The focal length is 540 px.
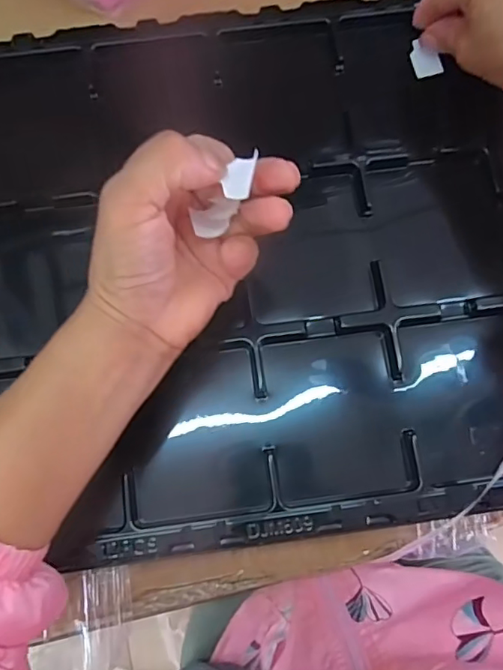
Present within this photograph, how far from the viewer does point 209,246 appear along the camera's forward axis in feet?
0.841

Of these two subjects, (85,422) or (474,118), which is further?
(474,118)

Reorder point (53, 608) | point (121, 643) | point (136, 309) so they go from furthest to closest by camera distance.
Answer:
point (121, 643) → point (53, 608) → point (136, 309)

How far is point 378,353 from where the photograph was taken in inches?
13.14

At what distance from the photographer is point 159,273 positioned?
0.731 ft

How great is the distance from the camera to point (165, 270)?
225 millimetres

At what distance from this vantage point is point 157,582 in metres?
0.333

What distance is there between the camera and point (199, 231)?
24.7 cm

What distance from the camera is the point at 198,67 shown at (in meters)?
0.357

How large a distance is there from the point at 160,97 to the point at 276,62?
78 millimetres

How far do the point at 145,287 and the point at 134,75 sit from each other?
0.205 m

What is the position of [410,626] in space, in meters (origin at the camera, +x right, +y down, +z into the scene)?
(0.105, 0.193, 0.349)

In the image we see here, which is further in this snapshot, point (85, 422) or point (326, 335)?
point (326, 335)

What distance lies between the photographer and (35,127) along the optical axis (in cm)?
35.3

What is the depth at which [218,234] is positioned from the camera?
0.248 metres

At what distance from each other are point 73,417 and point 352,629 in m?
0.271

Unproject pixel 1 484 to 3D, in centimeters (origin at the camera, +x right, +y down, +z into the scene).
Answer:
(-10.2, 6.2, 21.7)

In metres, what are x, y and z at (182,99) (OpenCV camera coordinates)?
(-0.045, -0.153, 0.357)

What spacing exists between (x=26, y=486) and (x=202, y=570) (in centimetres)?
15.4

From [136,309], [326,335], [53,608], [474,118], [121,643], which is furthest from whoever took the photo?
[121,643]

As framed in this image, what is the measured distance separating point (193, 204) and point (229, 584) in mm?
229

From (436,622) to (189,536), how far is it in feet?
0.578

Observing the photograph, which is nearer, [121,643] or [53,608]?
[53,608]
